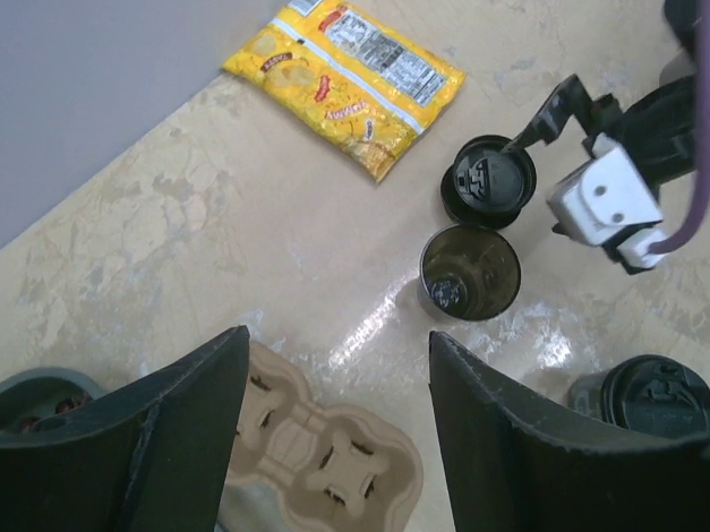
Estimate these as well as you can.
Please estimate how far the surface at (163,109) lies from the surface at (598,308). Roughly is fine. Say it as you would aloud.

Five hundred thirty-six millimetres.

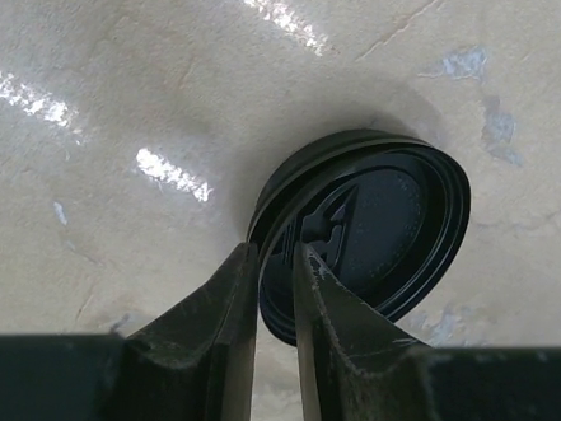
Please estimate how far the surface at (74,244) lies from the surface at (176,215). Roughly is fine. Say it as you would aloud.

Thirty-nine millimetres.

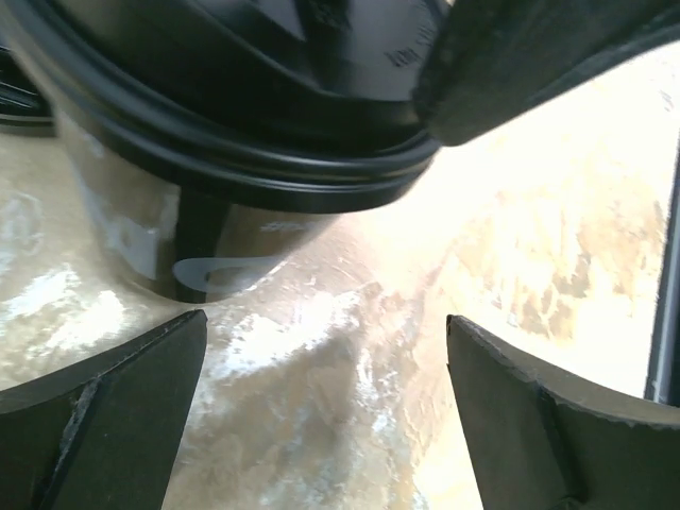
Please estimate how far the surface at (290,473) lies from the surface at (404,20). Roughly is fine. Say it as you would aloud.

One hundred fifty-three millimetres.

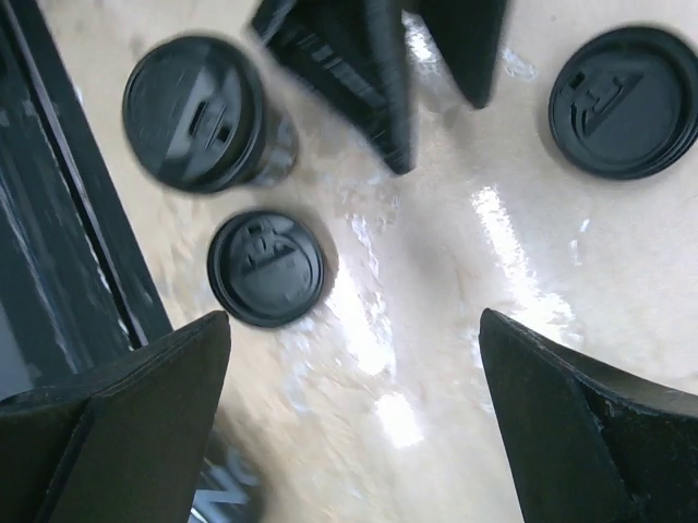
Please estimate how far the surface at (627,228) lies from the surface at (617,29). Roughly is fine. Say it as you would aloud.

One hundred twenty-three millimetres.

